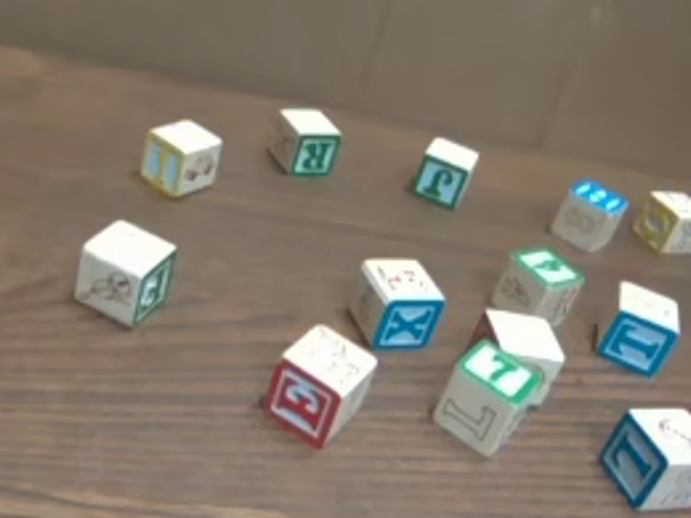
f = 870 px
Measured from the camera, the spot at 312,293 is 43.1 cm away.
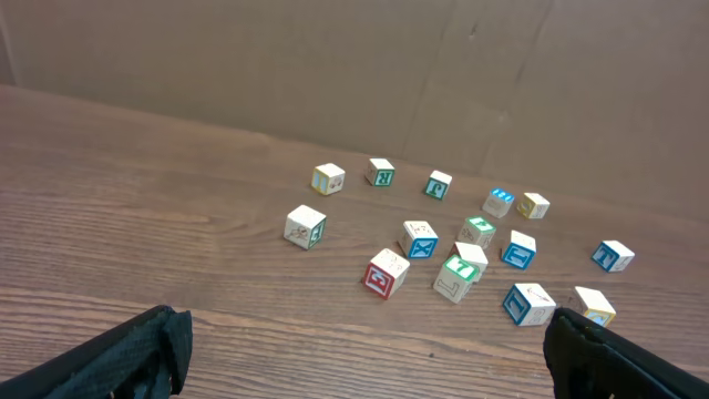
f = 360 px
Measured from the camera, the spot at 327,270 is 35.4 cm away.
